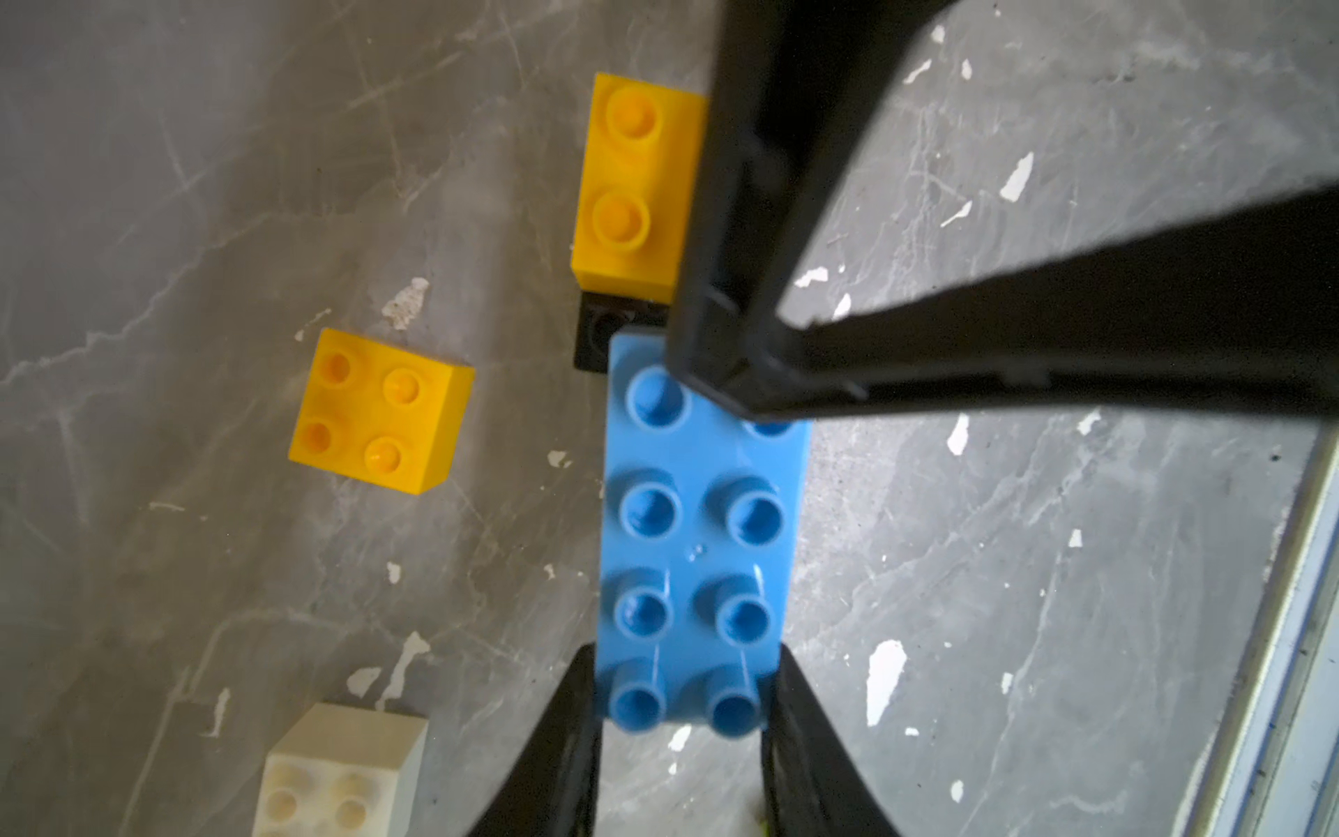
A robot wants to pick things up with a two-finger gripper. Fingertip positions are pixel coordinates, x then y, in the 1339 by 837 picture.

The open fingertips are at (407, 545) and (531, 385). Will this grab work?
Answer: No

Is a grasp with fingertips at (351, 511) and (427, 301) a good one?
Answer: Yes

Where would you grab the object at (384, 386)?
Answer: [[295, 378], [498, 439]]

